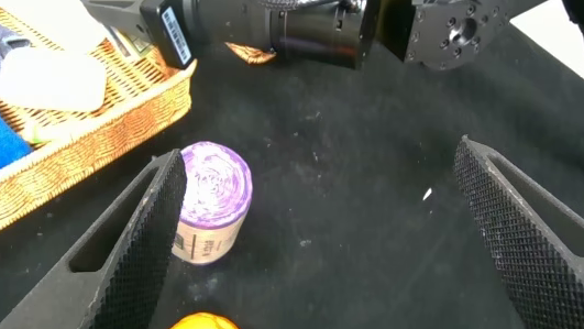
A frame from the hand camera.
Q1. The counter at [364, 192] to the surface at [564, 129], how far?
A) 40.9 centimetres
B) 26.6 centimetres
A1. A

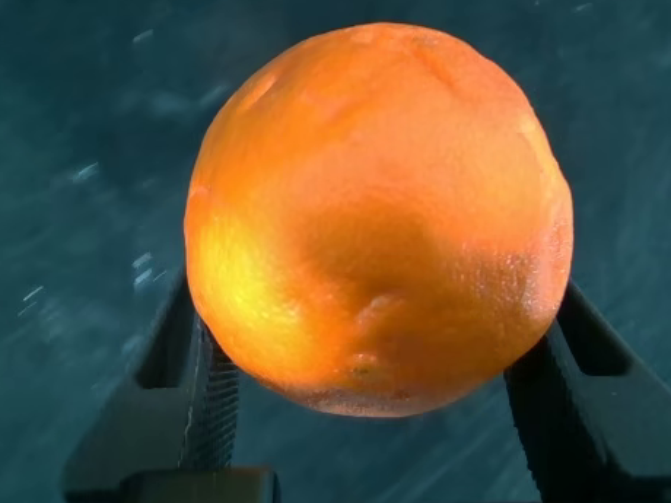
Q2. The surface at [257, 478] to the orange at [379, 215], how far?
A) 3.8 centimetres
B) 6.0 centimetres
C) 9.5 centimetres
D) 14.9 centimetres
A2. A

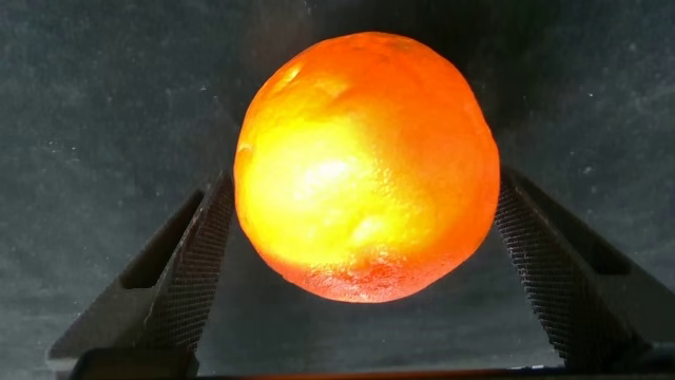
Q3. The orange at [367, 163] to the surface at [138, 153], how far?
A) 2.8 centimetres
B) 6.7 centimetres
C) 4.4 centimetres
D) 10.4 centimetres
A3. D

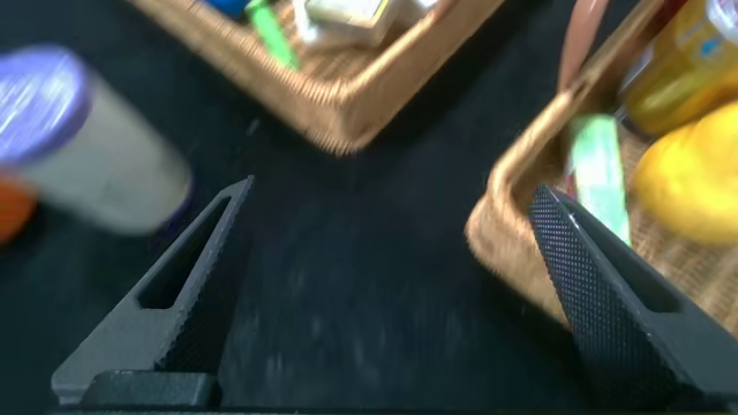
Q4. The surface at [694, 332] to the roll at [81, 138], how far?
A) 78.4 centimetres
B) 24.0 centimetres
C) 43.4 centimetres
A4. B

